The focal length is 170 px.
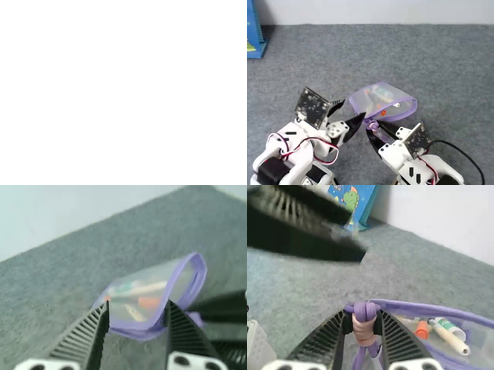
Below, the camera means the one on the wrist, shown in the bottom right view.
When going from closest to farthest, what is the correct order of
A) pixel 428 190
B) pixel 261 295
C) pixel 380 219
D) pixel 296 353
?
pixel 296 353 < pixel 261 295 < pixel 428 190 < pixel 380 219

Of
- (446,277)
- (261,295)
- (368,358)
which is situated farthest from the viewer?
(446,277)

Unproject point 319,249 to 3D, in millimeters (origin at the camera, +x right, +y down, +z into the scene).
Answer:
(-34, -18, 109)

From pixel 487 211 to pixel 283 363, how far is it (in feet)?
1.638

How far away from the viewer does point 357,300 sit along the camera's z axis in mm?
360

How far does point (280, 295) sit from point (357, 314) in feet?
1.029

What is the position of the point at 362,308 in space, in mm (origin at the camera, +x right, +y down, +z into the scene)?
(-8, 21, 116)

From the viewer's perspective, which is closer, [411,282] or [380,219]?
[411,282]

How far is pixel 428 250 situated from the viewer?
51.2 cm

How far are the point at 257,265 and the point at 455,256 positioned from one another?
1.727 ft

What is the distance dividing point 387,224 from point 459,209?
248 millimetres

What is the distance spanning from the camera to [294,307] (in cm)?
34.3

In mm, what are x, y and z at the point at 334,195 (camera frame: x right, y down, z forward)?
(-139, -292, 618)

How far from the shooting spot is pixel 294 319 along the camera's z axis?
32.1 centimetres

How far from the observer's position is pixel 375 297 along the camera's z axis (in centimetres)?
36.6

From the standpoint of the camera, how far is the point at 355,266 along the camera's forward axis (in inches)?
17.49

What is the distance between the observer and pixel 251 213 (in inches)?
3.09

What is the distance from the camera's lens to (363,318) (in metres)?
0.115

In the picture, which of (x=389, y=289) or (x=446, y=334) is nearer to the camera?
(x=446, y=334)

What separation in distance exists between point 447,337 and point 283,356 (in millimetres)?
255

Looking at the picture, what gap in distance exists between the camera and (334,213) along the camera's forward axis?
132 mm

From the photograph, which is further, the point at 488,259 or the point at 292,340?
the point at 488,259

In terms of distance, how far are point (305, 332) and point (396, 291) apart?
197mm
